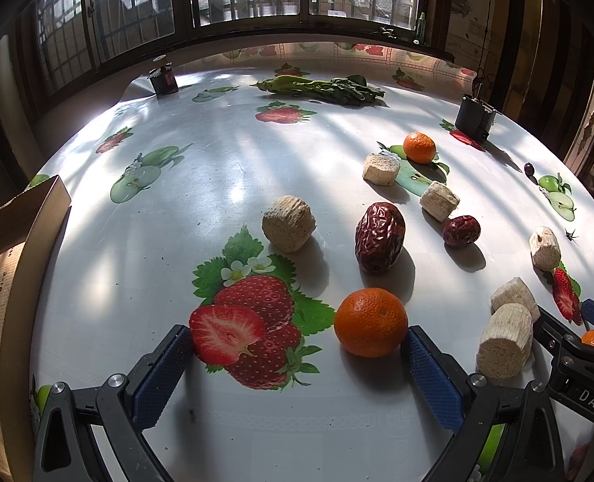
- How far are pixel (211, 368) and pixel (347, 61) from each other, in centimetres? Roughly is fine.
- 60 cm
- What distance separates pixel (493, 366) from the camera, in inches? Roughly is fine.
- 3 in
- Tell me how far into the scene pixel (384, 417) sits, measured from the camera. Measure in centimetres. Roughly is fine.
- 8 cm
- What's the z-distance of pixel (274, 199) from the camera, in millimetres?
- 170 mm
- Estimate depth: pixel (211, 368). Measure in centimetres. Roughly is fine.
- 10 cm
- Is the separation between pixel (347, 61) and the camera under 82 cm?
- Yes
